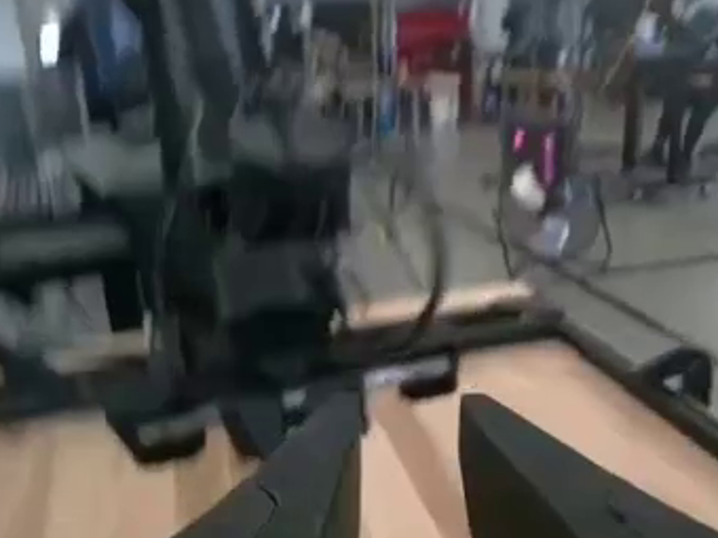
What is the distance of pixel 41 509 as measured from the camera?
498mm

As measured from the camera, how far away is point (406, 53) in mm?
4613

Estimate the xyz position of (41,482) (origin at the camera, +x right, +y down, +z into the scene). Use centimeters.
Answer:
(-25.2, 16.9, 53.1)

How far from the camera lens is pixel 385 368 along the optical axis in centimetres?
37.0

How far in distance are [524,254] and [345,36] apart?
1.965 m

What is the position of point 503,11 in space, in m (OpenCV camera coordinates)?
(0.951, -1.697, 4.617)

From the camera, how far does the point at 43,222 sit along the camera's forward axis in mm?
1074

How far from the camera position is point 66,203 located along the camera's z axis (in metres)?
1.103

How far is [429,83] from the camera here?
4662 mm

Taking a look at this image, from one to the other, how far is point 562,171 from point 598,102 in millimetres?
1102

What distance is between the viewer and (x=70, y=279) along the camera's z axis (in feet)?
3.164

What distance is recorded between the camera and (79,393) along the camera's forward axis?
632 mm

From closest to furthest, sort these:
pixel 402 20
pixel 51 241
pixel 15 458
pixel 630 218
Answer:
pixel 15 458
pixel 51 241
pixel 630 218
pixel 402 20

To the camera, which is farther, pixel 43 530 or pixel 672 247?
pixel 672 247

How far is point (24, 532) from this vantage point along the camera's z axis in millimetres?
475

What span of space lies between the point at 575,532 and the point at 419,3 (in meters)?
4.834

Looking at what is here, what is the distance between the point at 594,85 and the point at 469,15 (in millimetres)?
984

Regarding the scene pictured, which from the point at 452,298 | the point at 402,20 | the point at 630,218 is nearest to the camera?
the point at 452,298

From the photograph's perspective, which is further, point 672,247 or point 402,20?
point 402,20

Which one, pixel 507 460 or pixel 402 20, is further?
pixel 402 20

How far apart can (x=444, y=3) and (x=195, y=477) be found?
451.0 cm

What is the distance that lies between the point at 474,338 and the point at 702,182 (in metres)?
4.700

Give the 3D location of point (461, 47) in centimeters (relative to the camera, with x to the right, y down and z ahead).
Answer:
(67.6, -146.7, 463.1)
